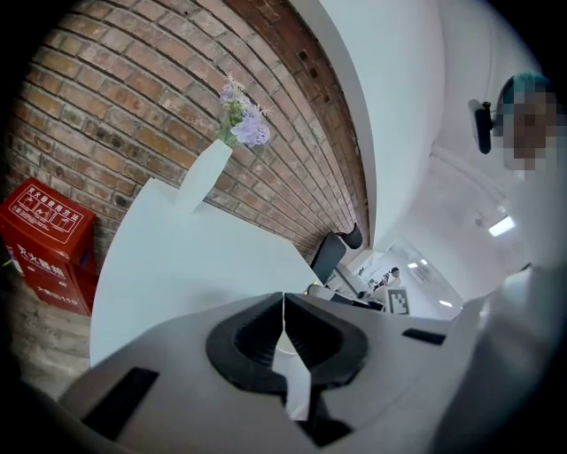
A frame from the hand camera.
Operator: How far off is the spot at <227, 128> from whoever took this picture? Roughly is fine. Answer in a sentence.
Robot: It's roughly 10 in from the lens.
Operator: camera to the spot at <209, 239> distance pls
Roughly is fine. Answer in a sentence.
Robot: It's 13 in away.
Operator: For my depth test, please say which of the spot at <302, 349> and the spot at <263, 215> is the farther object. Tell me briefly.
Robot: the spot at <263, 215>
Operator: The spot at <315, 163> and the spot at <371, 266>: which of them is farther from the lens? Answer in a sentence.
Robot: The spot at <371, 266> is deeper.
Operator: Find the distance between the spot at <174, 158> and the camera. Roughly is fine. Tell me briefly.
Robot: 12 in.
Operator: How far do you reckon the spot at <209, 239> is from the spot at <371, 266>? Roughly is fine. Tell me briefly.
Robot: Roughly 214 in in a straight line.
